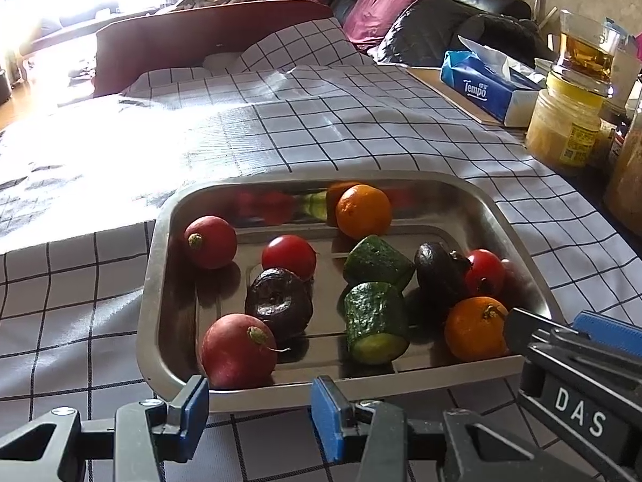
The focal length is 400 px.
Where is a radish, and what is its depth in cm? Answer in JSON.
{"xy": [239, 352], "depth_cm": 18.9}
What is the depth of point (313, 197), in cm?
29.0
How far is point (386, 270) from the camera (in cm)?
22.5
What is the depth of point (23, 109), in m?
2.585
